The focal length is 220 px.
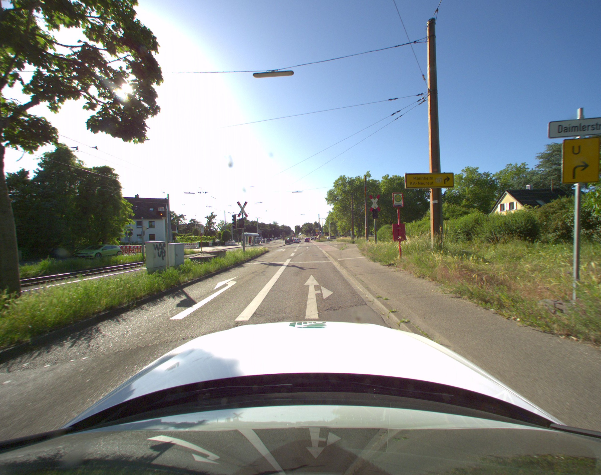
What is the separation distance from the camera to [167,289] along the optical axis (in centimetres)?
645

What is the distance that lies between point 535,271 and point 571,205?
496 inches

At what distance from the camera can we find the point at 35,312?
3.71 m

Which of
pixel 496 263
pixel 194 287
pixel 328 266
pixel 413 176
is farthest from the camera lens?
pixel 328 266

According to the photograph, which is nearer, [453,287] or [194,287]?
[453,287]

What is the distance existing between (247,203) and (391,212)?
148 feet

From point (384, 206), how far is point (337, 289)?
52.2 metres

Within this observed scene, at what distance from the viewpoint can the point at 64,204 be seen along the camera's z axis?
80.6 ft

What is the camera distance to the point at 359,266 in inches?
385

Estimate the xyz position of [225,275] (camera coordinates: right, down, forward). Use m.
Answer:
(-3.23, 1.59, 9.18)

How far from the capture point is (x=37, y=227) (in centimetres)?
2024

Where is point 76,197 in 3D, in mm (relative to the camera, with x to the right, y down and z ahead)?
(-25808, -4346, 25385)

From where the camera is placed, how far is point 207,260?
12147 mm

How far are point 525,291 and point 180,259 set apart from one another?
454 inches

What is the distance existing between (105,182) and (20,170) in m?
6.38

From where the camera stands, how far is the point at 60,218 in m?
24.5

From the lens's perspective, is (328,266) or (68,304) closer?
(68,304)

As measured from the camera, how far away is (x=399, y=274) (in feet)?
24.1

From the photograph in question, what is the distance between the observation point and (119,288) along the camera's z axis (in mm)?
4979

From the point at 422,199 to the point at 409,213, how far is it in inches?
440

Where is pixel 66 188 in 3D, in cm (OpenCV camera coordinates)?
(-2624, -513, 2479)

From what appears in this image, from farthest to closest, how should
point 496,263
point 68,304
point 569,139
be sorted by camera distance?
point 496,263 > point 68,304 > point 569,139

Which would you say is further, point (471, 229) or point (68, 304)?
point (471, 229)
